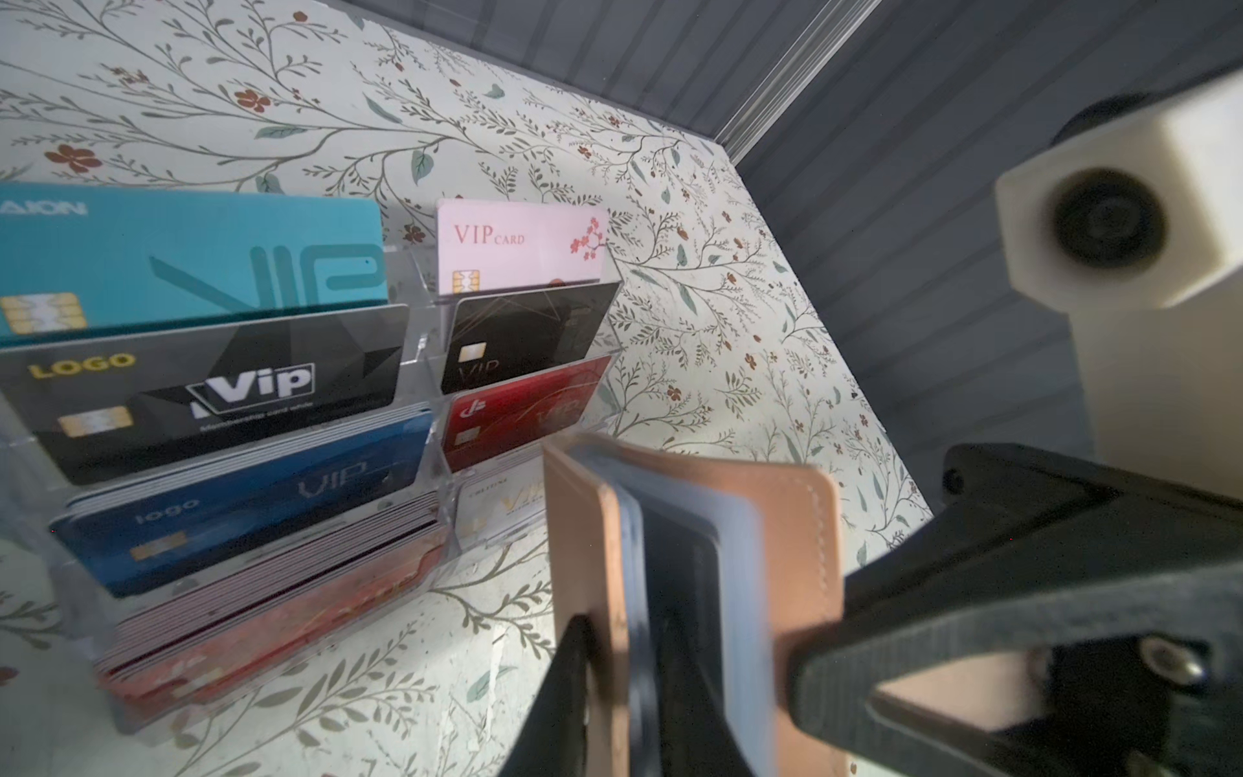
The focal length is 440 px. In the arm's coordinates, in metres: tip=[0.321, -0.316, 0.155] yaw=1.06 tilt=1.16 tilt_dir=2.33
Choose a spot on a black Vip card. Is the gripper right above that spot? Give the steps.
Black Vip card: at (520, 333)
Going straight down, the gripper lands at: (439, 679)
Error right in the image ~ -0.013 m (measured parallel to the ground, though from here the point appears right of the landing spot)
Error up in the image ~ 0.118 m
Image right, in the arm's axes = (cos(yaw), sin(yaw)) = (cos(1.06), sin(1.06)) = (0.489, 0.872)
Image up, in the arm's axes = (-sin(yaw), cos(yaw)) = (-0.872, 0.489)
Move = error right * image right + error up * image up = -0.013 * (0.489, 0.872) + 0.118 * (-0.872, 0.489) = (-0.109, 0.046) m
New position = tip + move = (0.321, -0.316) + (-0.109, 0.046) = (0.212, -0.270) m
Length of the move = sqrt((-0.109)**2 + 0.046**2) = 0.118 m
Lined up (within 0.02 m)? 0.118 >= 0.02, so no
